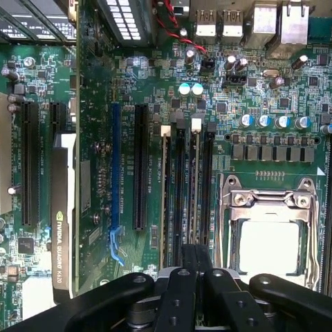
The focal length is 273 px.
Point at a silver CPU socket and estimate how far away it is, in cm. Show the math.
Location: (268, 228)
Opposite edges: (229, 230), (317, 233)
Apparent size = √((317 − 229)² + (233 − 230)²) = 88 px
Real size ≈ 6.6 cm
Distance from the camera = focal length × real size / apparent size = 273 × 6.6 / 88 = 20.5 cm
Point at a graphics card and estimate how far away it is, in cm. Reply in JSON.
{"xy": [63, 215], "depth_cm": 13.4}
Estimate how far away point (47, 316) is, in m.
0.079
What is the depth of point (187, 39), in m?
0.191
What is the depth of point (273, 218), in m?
0.198
